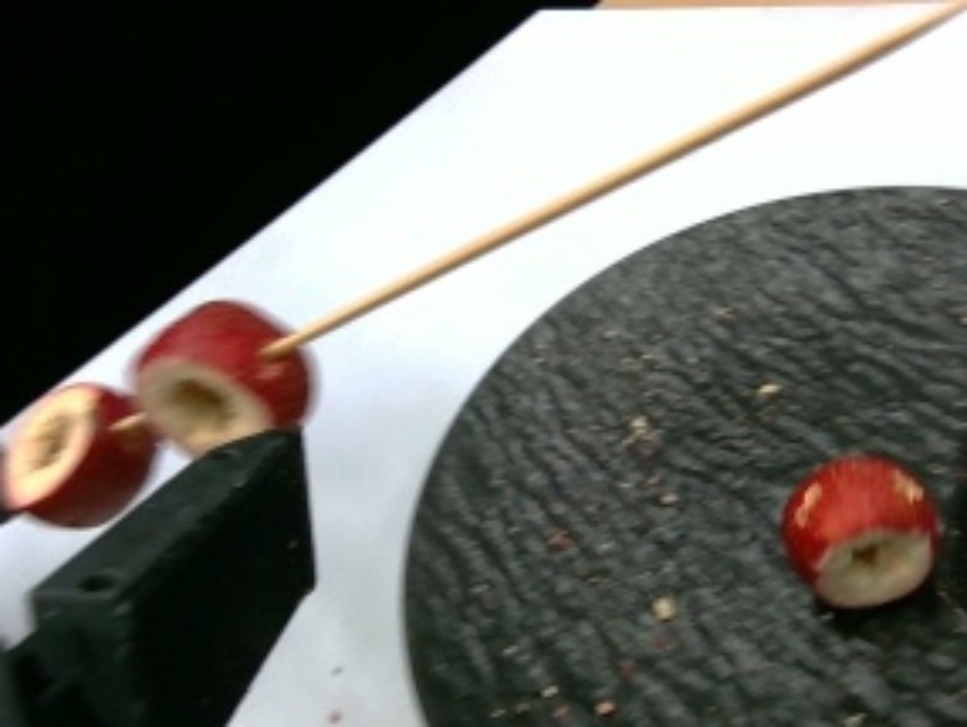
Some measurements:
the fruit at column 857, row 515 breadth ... 29 mm.
